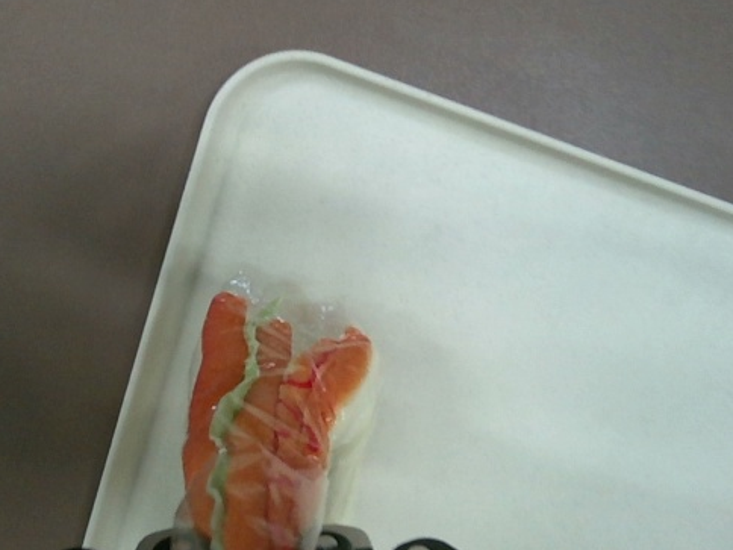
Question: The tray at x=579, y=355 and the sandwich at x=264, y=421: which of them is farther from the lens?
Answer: tray

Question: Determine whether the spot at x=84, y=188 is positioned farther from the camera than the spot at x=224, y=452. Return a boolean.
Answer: true

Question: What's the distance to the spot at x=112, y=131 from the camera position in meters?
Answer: 0.215

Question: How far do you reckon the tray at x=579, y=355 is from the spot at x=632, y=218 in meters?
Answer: 0.055

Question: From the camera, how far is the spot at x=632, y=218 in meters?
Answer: 0.223

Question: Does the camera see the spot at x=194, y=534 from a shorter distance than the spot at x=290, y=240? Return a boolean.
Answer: true

